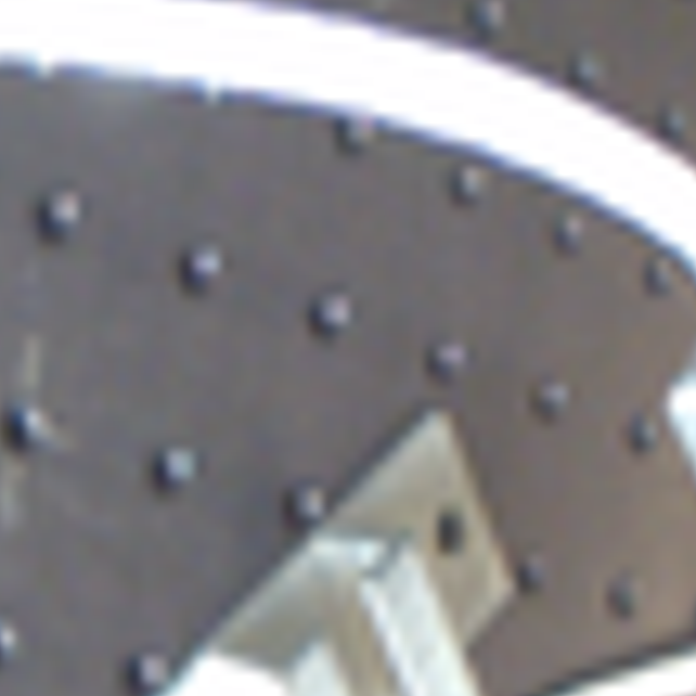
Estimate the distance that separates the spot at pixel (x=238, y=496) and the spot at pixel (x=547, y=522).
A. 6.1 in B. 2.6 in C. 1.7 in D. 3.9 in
B. 2.6 in
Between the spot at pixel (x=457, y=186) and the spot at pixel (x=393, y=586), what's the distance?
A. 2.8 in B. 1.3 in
A. 2.8 in
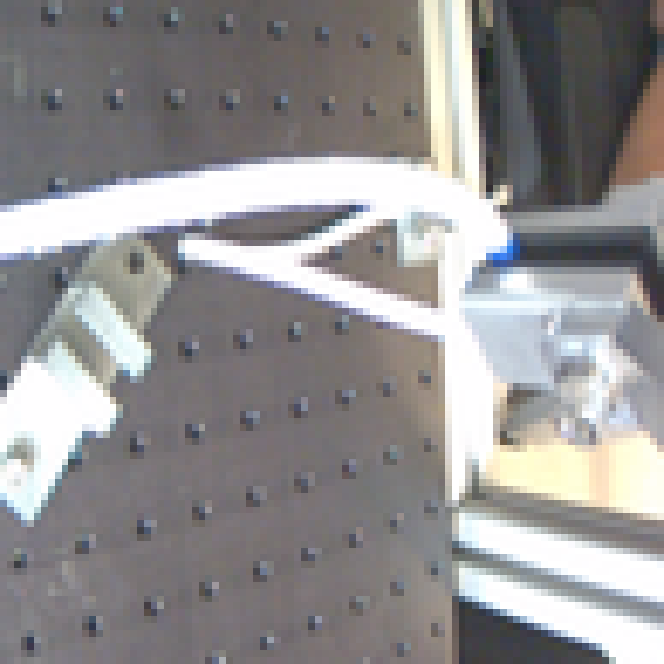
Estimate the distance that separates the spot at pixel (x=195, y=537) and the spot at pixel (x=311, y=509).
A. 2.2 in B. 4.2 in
A. 2.2 in
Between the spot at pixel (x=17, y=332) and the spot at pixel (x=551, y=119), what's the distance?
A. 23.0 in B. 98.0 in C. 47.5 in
A. 23.0 in
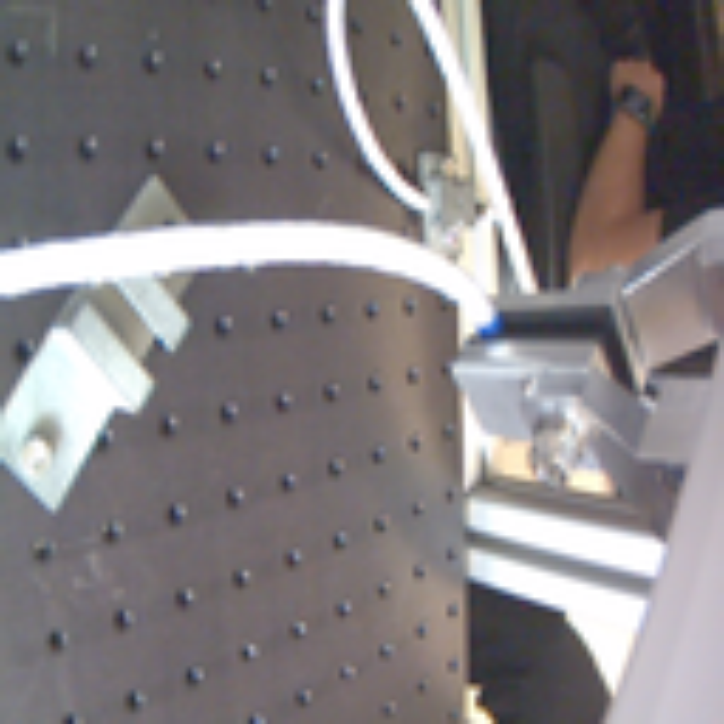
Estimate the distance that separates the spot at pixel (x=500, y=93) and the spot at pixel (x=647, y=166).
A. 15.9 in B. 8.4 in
B. 8.4 in
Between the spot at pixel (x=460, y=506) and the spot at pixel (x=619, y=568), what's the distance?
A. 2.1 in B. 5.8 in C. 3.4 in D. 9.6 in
C. 3.4 in
